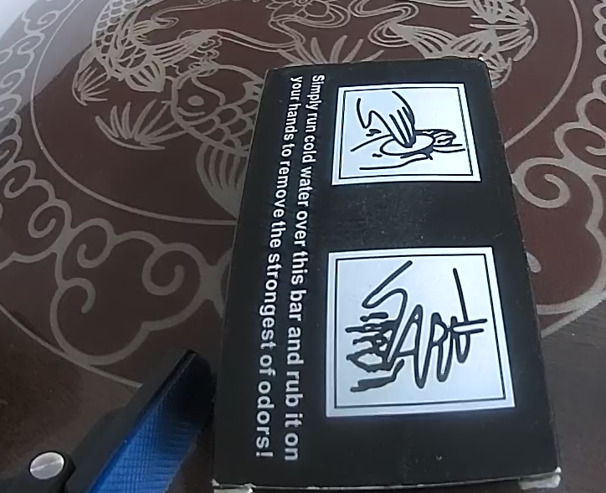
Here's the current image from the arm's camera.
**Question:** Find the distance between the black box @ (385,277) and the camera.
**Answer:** 8.7 centimeters

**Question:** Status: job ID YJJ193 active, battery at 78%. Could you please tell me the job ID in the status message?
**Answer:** The job ID is YJJ193.

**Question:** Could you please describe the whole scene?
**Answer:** A black box with white printed text and two line drawings of hands lies on a dark, shiny brown surface. The surface is decorated with pale patterns, including fish and swirling shapes. Part of a black and blue gripper can be seen at the lower left.

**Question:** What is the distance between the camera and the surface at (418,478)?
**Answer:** 6.8 centimeters

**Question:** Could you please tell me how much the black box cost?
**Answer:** I can't tell its price from the photo.

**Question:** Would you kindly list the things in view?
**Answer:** A black box, a patterned brown surface, and part of a black and blue gripper are in view.

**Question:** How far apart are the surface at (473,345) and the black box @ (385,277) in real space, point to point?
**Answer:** 1.9 centimeters

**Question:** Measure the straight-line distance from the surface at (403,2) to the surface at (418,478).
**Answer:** 15.7 centimeters

